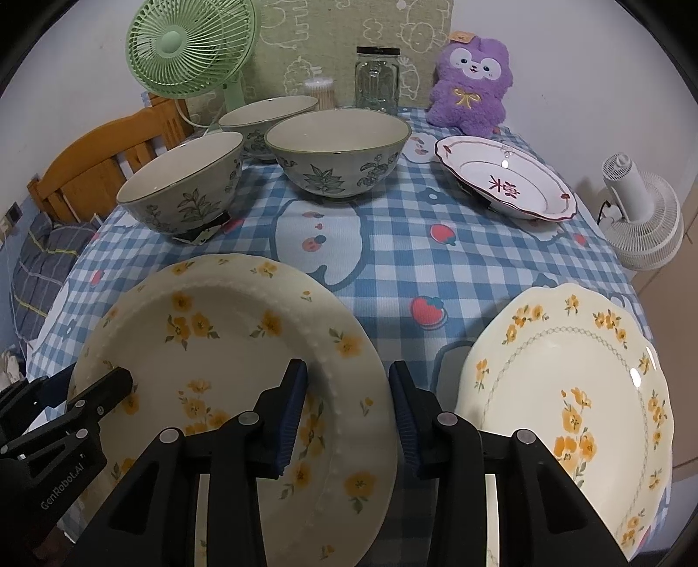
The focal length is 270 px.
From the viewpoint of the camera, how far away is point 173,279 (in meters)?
0.15

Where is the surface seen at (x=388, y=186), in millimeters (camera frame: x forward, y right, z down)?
(255, 43, -117)

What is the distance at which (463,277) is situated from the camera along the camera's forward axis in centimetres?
18.5

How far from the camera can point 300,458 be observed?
0.11 m

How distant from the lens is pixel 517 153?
270 millimetres

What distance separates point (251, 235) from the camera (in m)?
0.22

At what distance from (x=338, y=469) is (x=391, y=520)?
0.175ft

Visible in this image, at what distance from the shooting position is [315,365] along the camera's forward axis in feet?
0.39

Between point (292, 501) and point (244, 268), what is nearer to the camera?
point (292, 501)

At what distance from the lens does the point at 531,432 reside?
63 mm

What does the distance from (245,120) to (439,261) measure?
12.09 inches

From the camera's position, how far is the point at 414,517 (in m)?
0.10

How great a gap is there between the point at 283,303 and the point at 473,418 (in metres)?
0.11

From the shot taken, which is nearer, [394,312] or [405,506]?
[405,506]

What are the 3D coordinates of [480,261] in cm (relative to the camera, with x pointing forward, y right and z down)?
(19.2, 10.5, -3.0)

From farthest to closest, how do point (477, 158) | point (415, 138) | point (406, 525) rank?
1. point (415, 138)
2. point (477, 158)
3. point (406, 525)

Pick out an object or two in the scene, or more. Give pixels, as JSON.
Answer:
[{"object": "glass jar", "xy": [377, 78]}, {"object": "purple plush toy", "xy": [471, 73]}, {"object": "green fan", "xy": [188, 47]}, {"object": "white fan", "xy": [645, 217]}]

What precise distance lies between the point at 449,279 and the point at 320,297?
0.10m
